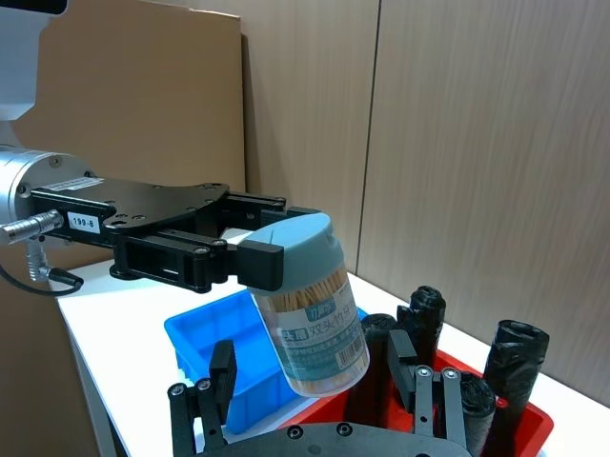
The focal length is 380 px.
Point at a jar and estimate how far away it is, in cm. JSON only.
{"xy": [315, 308], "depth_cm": 16.8}
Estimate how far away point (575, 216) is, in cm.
46.9
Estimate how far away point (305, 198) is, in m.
0.862
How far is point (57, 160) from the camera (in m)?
0.206
